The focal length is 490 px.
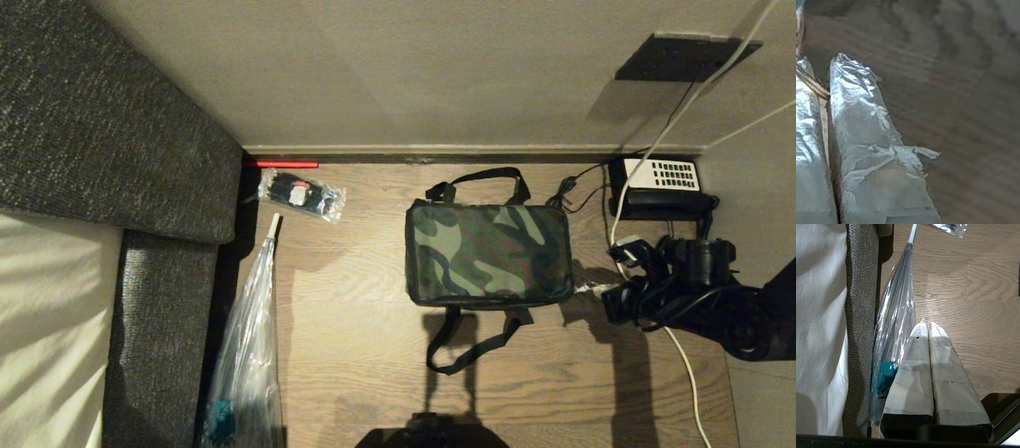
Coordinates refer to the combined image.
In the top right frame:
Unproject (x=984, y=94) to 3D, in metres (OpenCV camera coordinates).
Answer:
(0.043, -0.011, 0.319)

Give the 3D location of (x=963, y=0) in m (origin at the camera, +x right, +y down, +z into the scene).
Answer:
(0.029, -0.062, 0.288)

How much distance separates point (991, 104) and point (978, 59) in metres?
0.032

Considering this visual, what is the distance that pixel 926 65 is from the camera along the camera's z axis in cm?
30.3

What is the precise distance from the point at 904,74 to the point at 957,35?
0.122 ft

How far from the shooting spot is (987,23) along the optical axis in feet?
0.975

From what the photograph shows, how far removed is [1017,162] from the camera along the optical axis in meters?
0.348

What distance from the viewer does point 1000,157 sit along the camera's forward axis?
34.5cm

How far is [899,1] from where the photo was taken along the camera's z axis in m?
0.281

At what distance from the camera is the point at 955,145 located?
335 mm

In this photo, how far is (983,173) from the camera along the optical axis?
0.349 m

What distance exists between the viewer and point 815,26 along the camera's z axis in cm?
27.7

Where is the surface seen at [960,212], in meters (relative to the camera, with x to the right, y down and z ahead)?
(0.034, 0.070, 0.362)

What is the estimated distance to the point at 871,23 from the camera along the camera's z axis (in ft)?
0.932
